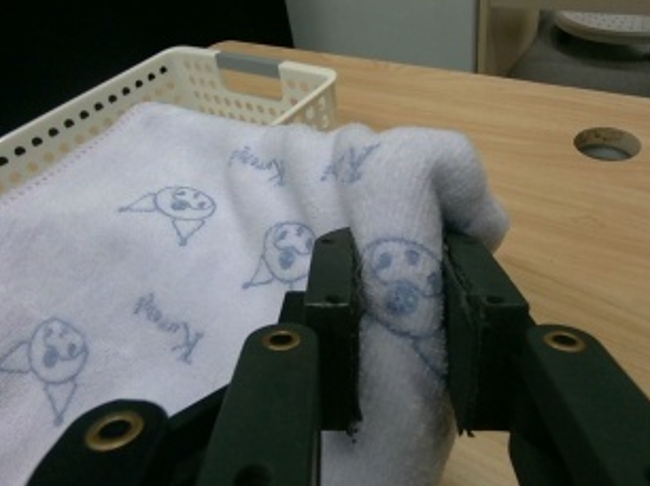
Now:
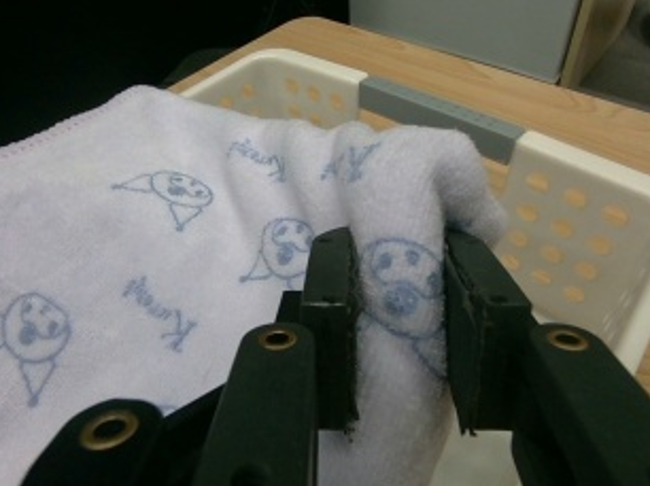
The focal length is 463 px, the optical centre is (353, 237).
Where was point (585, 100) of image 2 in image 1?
[385, 65]
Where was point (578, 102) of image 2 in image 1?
[381, 67]
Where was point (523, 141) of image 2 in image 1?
[281, 65]
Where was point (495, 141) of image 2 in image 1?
[272, 68]
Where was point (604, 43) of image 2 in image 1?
[516, 50]
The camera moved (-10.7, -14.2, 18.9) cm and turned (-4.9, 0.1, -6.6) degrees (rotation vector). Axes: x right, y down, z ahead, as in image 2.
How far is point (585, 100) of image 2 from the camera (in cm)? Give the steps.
In image 1: (385, 65)
Lens distortion: small
With the camera's turn undone = (385, 65) rotated by (4.9, -0.1, 6.6) degrees = (408, 23)
Disparity in x = 408 - 585 = -177 px
Pixels from centre = 408 - 353 = 55 px
Depth = (focal length * move right - pixels from centre * move ahead) / disparity = (463 * (-10.7) - 55 * 18.9) / (-177) = (-4954.1 - 1039.5) / (-177) = -5993.6 / (-177) = 33.9 cm
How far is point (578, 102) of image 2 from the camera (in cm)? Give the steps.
In image 1: (381, 67)
Lens distortion: small
With the camera's turn undone = (381, 67) rotated by (4.9, -0.1, 6.6) degrees = (404, 25)
Disparity in x = 404 - 578 = -174 px
Pixels from centre = 404 - 353 = 51 px
Depth = (focal length * move right - pixels from centre * move ahead) / disparity = (463 * (-10.7) - 51 * 18.9) / (-174) = (-4954.1 - 963.9) / (-174) = -5918 / (-174) = 34.0 cm
